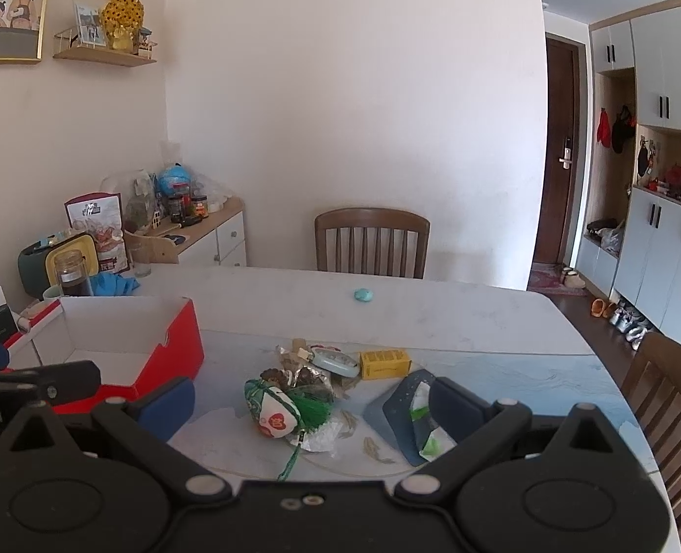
Would you say the grey pouch at pixel <401, 403> or the chair at pixel <370, 242> is farther from the camera?
Options: the grey pouch | the chair
the chair
Estimate the distance that separates the surface at <584, 194> and the yellow box at pixel <383, 363>.
Options: 4.46 m | 3.06 m
3.06 m
How much distance separates the camera from the yellow box at pixel <383, 363>?
Options: 0.94 m | 0.51 m
0.51 m
distance camera the surface at <584, 194>
Options: 2.60 m | 5.30 m | 3.71 m
2.60 m
